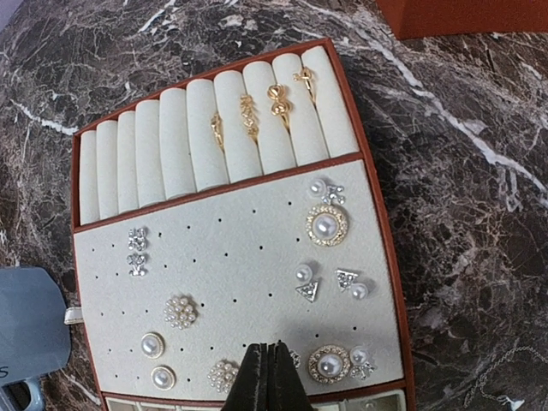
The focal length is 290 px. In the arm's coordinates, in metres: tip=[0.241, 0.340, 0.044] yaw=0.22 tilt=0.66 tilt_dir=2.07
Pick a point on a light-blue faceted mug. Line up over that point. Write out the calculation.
Light-blue faceted mug: pixel (31, 330)
Spot straight below the gripper: (283, 332)
Gap right in the picture ≈ -0.147 m
Gap up in the picture ≈ -0.015 m
Picture right, in the arm's axes = (cos(yaw), sin(yaw)) = (cos(0.22), sin(0.22)) = (0.976, 0.218)
Picture up, in the arm's axes = (-sin(yaw), cos(yaw)) = (-0.218, 0.976)
Move = gap right · picture right + gap up · picture up = -0.147 · (0.976, 0.218) + (-0.015) · (-0.218, 0.976) = (-0.140, -0.047) m
New position = tip + move = (0.241, 0.340) + (-0.140, -0.047) = (0.101, 0.293) m
Length of the move = √((-0.140)² + (-0.047)²) = 0.148 m
Lined up already (within 0.02 m)? 0.148 ≥ 0.02, so no
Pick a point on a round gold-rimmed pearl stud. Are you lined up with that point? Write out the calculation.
Round gold-rimmed pearl stud: pixel (327, 363)
Spot straight below the gripper: (283, 332)
Gap right in the picture ≈ 0.021 m
Gap up in the picture ≈ -0.006 m
Picture right, in the arm's axes = (cos(yaw), sin(yaw)) = (cos(0.22), sin(0.22)) = (0.976, 0.218)
Picture up, in the arm's axes = (-sin(yaw), cos(yaw)) = (-0.218, 0.976)
Move = gap right · picture right + gap up · picture up = 0.021 · (0.976, 0.218) + (-0.006) · (-0.218, 0.976) = (0.022, -0.001) m
New position = tip + move = (0.241, 0.340) + (0.022, -0.001) = (0.263, 0.339) m
Length of the move = √(0.022² + (-0.001)²) = 0.022 m
Lined up (within 0.02 m)? 0.022 ≥ 0.02, so no
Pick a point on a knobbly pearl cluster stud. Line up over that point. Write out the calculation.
Knobbly pearl cluster stud: pixel (223, 374)
Spot straight below the gripper: (283, 332)
Gap right in the picture ≈ -0.019 m
Gap up in the picture ≈ -0.013 m
Picture right, in the arm's axes = (cos(yaw), sin(yaw)) = (cos(0.22), sin(0.22)) = (0.976, 0.218)
Picture up, in the arm's axes = (-sin(yaw), cos(yaw)) = (-0.218, 0.976)
Move = gap right · picture right + gap up · picture up = -0.019 · (0.976, 0.218) + (-0.013) · (-0.218, 0.976) = (-0.016, -0.017) m
New position = tip + move = (0.241, 0.340) + (-0.016, -0.017) = (0.225, 0.323) m
Length of the move = √((-0.016)² + (-0.017)²) = 0.023 m
Lined up already (within 0.02 m)? 0.023 ≥ 0.02, so no
